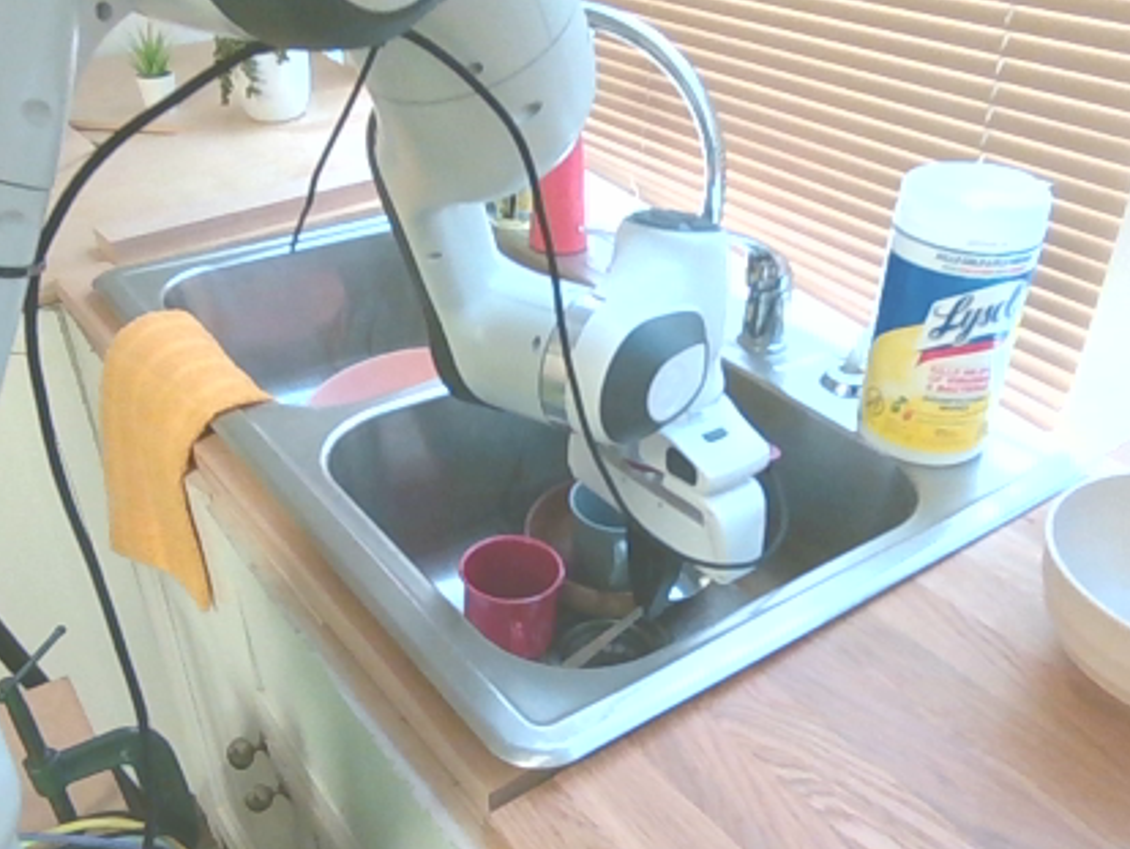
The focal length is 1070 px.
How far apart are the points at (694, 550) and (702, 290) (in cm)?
20.0
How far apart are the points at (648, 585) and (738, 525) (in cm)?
14.5
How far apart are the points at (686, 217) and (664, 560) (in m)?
0.283
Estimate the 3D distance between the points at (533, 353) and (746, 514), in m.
0.204
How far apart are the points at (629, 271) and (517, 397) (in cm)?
10.8
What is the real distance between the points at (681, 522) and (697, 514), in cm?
2.0
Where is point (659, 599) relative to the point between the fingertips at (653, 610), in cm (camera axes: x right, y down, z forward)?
0.3, -1.1, -2.0
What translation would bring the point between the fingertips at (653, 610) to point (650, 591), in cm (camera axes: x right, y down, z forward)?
-0.5, -1.8, -2.9
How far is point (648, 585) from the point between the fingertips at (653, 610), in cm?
3.7
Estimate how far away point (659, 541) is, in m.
0.853
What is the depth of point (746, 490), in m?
0.766
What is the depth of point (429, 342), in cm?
71.4
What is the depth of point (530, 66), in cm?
46.2
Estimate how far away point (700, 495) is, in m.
0.760
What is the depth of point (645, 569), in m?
0.884
